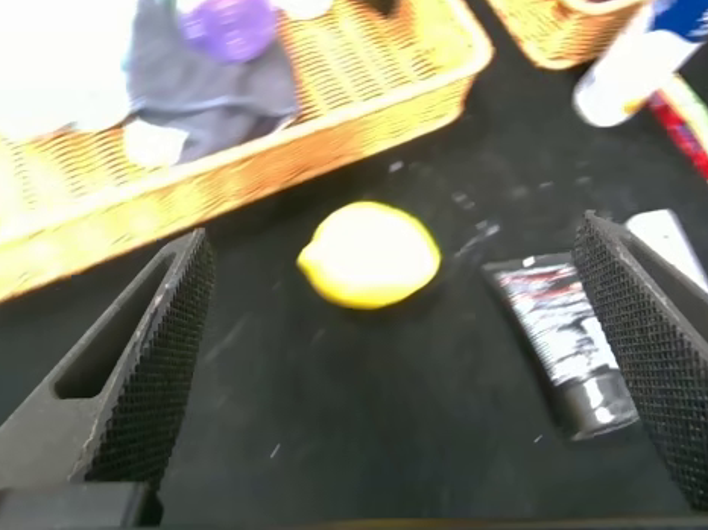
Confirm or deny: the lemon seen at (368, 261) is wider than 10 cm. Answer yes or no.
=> No
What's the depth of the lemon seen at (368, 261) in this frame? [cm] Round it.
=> ~30 cm
